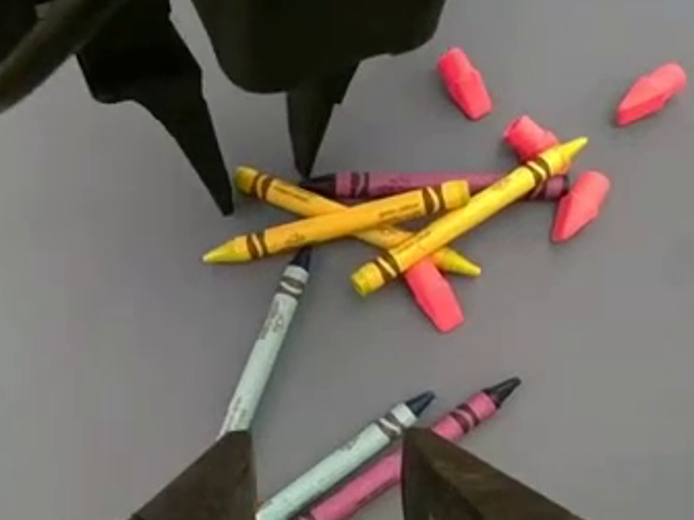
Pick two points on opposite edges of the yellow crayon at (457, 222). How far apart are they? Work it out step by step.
True span ≈ 9.3 cm
Edges: (357, 287), (588, 140)
Apparent span = √((588 - 357)² + (287 - 140)²) = 274 px
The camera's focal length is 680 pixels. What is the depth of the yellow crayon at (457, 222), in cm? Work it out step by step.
Distance from the camera = focal length · true span / apparent span = 680 · 9.3 / 274 = 23.1 cm
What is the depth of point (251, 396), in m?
0.22
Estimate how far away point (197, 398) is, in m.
0.23
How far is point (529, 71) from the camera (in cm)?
24.7
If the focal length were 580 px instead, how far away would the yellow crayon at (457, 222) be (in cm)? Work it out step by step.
Distance from the camera = focal length · true span / apparent span = 580 · 9.3 / 274 = 19.7 cm
